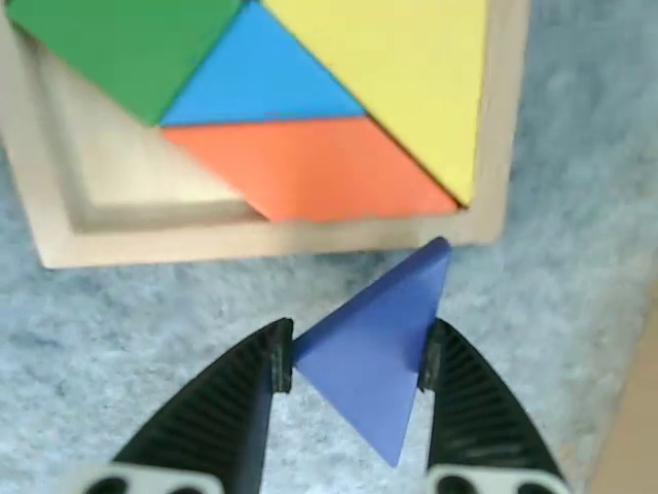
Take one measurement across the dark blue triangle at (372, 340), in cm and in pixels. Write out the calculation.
Physical span ≈ 2.8 cm
Opposite edges: (315, 326), (422, 354)
Apparent span = √((422 − 315)² + (354 − 326)²) = 111 px
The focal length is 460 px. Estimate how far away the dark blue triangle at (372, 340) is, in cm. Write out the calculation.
Depth = focal length × physical span / apparent span = 460 × 2.8 / 111 = 11.6 cm
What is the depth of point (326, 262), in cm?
13.9
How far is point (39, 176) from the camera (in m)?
0.113
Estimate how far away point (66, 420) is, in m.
0.153
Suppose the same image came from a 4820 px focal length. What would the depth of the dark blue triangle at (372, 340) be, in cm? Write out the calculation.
Depth = focal length × physical span / apparent span = 4820 × 2.8 / 111 = 121.6 cm
